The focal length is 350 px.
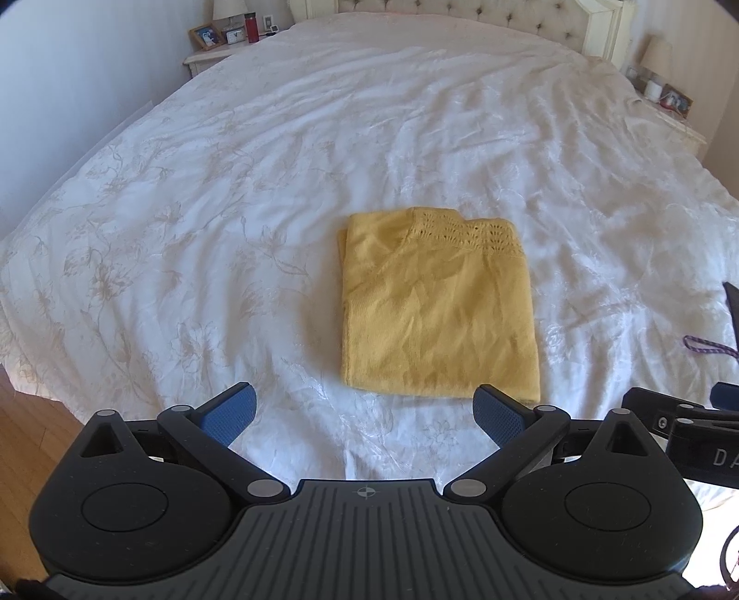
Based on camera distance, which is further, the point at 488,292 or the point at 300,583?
the point at 488,292

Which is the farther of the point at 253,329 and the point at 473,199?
the point at 473,199

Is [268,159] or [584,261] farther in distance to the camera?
[268,159]

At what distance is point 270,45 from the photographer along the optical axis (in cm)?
89.5

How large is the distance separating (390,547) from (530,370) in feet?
0.996

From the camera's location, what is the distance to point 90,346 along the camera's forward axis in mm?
332

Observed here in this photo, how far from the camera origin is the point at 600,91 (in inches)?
31.01

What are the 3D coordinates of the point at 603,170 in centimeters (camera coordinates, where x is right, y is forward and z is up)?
(46.6, 51.7, 27.1)

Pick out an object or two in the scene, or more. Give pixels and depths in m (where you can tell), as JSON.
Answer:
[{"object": "white bedspread", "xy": [230, 194], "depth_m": 0.471}, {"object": "tufted headboard", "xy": [530, 14]}, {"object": "yellow knit garment", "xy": [439, 309], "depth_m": 0.338}]

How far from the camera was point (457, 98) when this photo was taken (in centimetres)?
66.6

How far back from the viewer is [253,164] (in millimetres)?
512

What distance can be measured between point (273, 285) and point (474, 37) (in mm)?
1314

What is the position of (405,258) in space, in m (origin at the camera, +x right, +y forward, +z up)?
(0.043, 0.376, 0.055)

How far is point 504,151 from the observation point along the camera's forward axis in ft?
1.766

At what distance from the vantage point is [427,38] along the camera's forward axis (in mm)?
955

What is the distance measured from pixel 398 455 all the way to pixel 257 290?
0.231 metres

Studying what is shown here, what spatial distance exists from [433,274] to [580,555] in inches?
13.14

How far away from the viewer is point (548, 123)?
2.073ft
